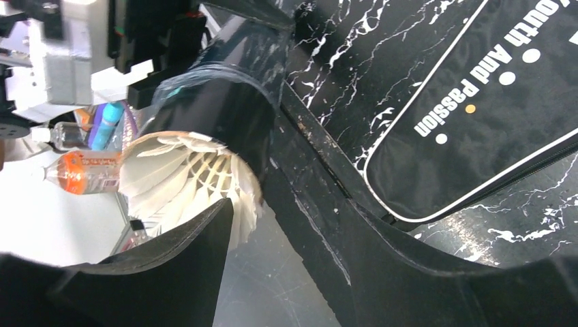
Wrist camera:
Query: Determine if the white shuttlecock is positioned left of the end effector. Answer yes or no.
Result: Yes.
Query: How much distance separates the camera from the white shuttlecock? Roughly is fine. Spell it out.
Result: Fourteen centimetres.
